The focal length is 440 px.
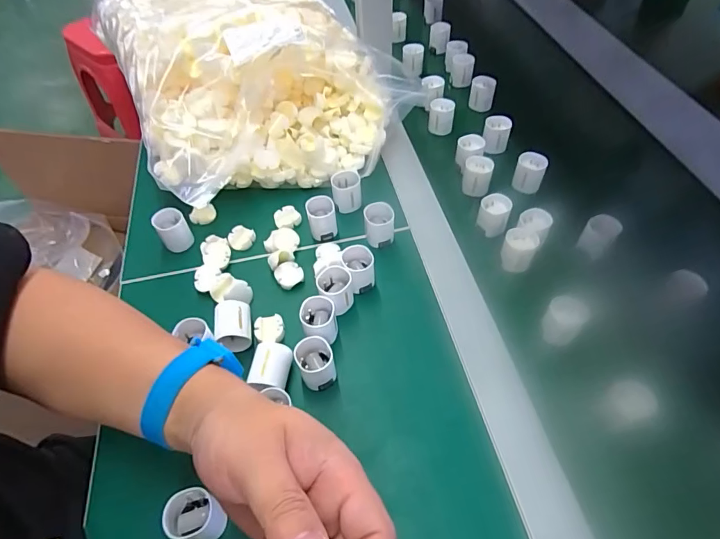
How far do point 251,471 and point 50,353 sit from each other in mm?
172

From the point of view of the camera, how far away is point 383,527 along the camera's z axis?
0.196m

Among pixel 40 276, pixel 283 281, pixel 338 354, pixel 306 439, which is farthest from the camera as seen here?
pixel 283 281

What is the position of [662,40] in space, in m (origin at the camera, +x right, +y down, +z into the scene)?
(0.748, -0.566, 1.096)

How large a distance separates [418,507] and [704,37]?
123.4 cm

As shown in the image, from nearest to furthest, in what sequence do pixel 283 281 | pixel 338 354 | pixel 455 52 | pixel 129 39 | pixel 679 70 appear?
pixel 338 354, pixel 283 281, pixel 129 39, pixel 455 52, pixel 679 70

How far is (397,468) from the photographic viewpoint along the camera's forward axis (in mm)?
324

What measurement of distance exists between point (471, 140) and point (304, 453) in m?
0.417

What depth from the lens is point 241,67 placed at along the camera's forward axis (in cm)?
45.7

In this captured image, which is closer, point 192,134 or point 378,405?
point 378,405

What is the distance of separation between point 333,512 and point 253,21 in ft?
1.517

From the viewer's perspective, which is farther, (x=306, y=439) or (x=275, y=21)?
(x=275, y=21)

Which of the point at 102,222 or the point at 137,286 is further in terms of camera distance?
the point at 102,222

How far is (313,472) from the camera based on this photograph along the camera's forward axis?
0.212 m

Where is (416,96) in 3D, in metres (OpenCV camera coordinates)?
(0.061, -0.187, 0.478)

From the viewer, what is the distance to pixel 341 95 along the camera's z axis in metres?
0.541

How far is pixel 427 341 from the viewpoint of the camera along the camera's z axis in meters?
0.397

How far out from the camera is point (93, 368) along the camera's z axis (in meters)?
0.286

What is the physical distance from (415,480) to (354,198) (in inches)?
10.74

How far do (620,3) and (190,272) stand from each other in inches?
47.54

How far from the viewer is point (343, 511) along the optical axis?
0.201 m

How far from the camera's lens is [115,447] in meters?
0.335

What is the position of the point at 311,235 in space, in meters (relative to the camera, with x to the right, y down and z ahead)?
(-0.051, -0.036, 0.465)
